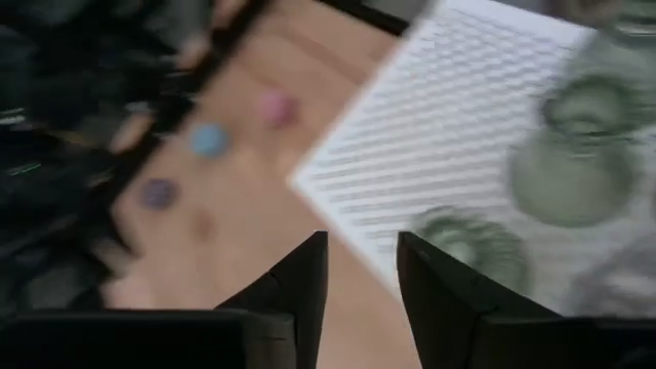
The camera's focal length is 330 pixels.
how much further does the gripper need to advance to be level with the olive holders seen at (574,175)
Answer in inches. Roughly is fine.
4 inches

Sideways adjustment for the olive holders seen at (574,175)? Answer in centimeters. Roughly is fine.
right 15 centimeters

